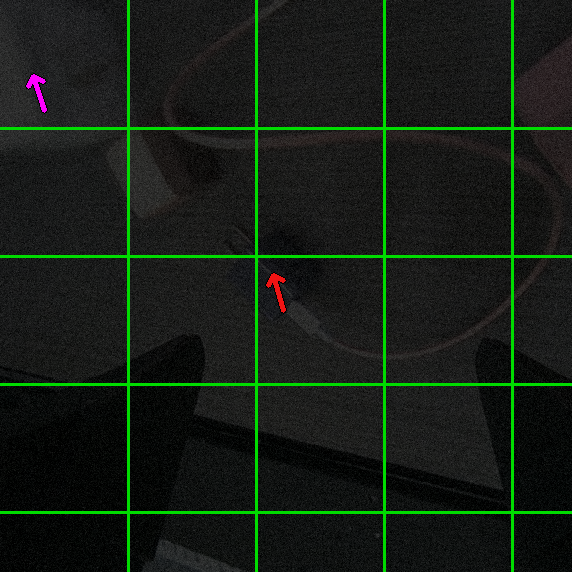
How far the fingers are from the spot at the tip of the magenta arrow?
about 18.7 centimetres
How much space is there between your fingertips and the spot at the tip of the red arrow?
about 8.9 centimetres
